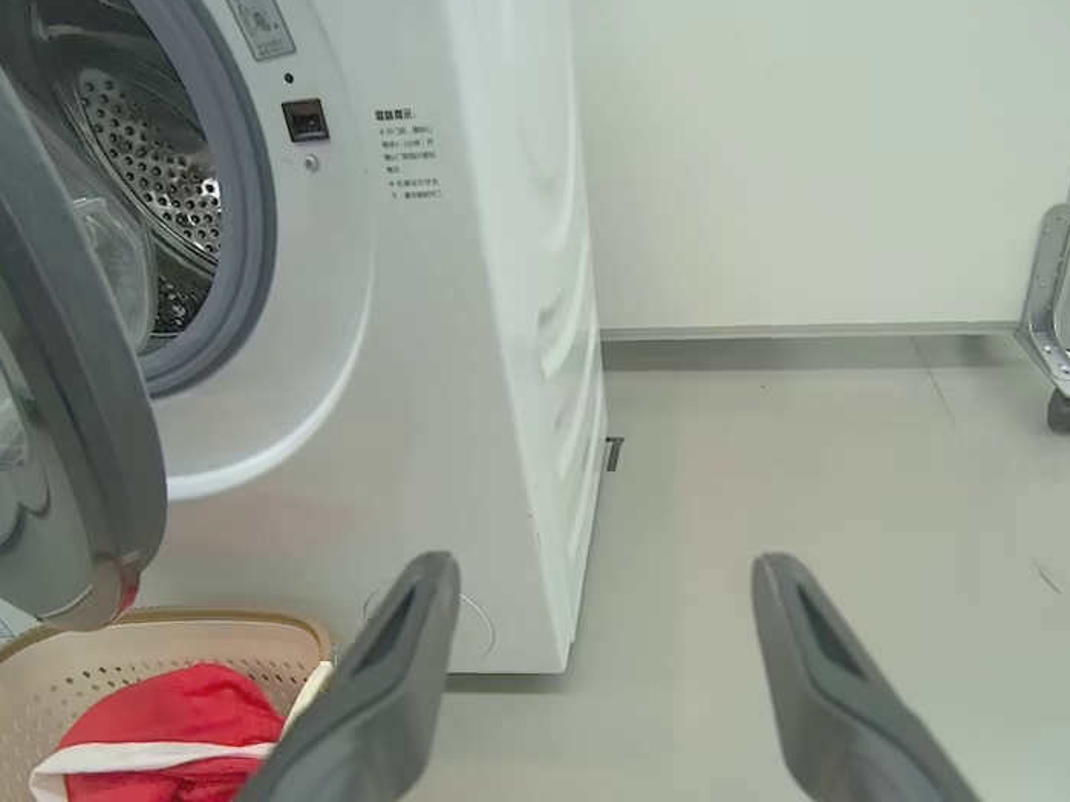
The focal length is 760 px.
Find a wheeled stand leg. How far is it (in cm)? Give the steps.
Position in the image: (1069, 410)
Edges: (1040, 234), (1067, 431)
Size in pixels = √((1067 − 1040)² + (431 − 234)²) = 199 px
Real size ≈ 24.4 cm
Distance = focal length × real size / size in pixels = 760 × 24.4 / 199 = 93.2 cm
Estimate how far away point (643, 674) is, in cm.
65.4
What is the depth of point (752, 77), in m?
0.84
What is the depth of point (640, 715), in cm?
61.8
